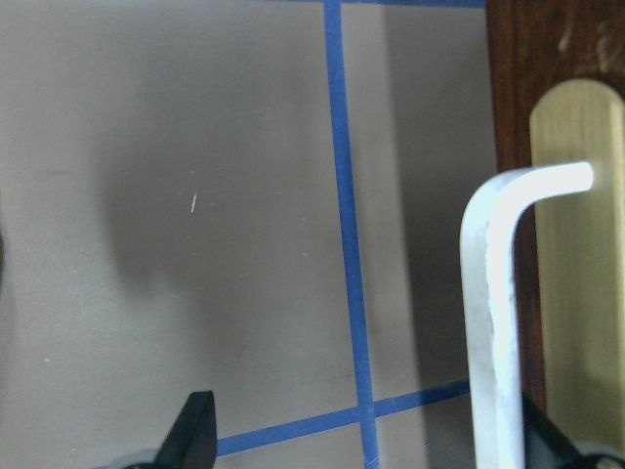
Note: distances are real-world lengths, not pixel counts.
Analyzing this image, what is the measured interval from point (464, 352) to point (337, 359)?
0.284 feet

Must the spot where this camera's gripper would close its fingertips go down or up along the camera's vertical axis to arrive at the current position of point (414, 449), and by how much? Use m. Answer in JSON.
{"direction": "down", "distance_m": 0.077}

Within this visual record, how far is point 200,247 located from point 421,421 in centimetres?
17.5

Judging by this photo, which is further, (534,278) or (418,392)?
(418,392)

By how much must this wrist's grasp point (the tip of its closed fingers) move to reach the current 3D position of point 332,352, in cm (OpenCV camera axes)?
(-0.2, 1.0, 10.2)

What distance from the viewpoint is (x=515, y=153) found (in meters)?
0.15

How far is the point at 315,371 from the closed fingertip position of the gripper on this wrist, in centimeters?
10.3

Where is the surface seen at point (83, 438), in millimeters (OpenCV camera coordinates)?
(-116, 101, 226)

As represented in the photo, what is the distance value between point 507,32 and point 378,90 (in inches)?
4.50

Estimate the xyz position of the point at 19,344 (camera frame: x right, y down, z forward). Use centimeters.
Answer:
(-14.1, 5.1, 21.5)

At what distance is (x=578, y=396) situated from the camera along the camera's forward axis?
13.3 centimetres

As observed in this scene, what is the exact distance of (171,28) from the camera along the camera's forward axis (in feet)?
0.73

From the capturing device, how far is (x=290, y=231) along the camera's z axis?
250 mm

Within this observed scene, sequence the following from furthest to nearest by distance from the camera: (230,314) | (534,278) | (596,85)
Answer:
(230,314)
(534,278)
(596,85)

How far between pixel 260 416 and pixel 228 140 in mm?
152

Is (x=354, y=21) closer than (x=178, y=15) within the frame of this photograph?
No

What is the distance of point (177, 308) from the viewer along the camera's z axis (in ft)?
0.77

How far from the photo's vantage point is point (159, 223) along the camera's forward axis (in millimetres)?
229

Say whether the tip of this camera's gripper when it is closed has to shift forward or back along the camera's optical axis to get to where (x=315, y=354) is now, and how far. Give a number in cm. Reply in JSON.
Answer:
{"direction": "forward", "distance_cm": 9.9}

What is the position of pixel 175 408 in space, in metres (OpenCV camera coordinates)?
(-0.074, 0.091, 0.239)

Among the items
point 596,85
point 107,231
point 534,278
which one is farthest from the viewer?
point 107,231

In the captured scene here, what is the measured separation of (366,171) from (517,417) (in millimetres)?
165

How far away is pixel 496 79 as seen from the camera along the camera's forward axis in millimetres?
157

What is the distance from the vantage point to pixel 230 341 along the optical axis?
245 millimetres

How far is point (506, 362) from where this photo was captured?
121 millimetres

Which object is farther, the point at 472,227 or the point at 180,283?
the point at 180,283

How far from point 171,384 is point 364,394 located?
0.11m
